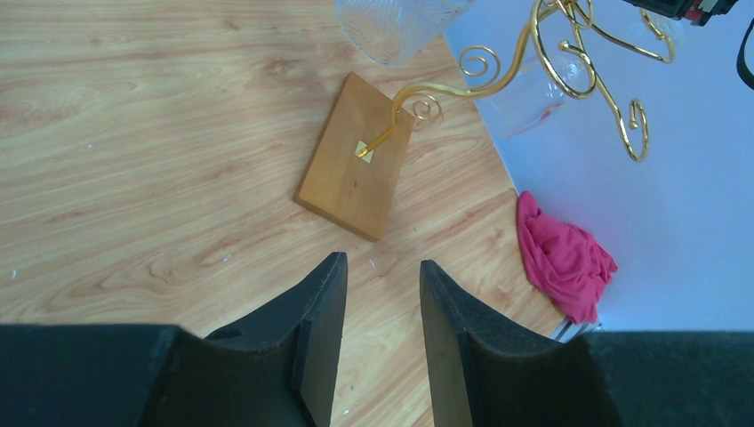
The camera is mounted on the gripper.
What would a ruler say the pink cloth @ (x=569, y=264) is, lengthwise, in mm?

Roughly 212 millimetres.

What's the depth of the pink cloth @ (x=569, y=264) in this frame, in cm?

I'd say 66.5 centimetres.

